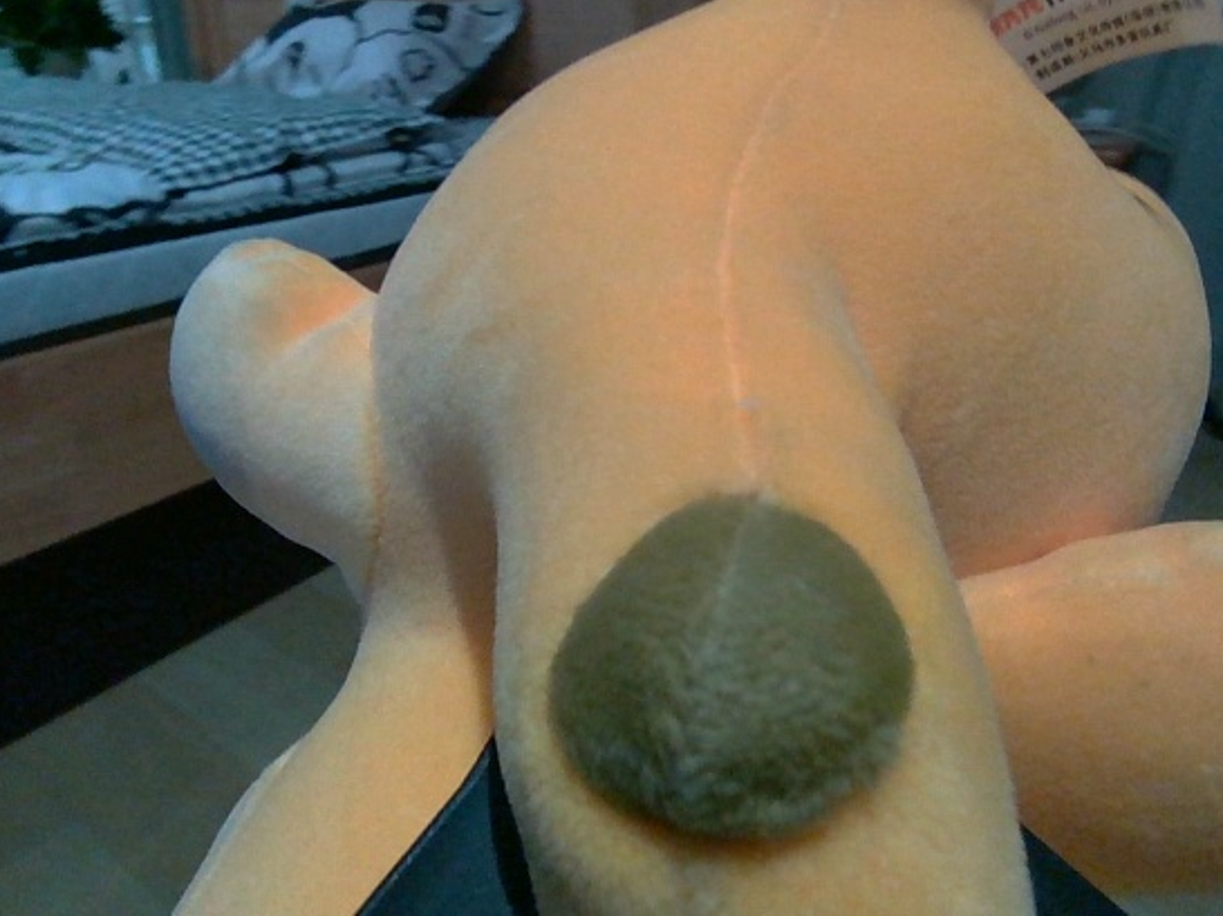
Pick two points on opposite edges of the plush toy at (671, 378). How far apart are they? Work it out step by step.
True size ~ 15.5 cm
Edge pixels: (173, 378), (1206, 378)
Apparent size = 1206 - 173 = 1033 px
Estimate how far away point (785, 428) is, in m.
0.071
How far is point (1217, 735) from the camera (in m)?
0.089
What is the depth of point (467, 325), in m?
0.095
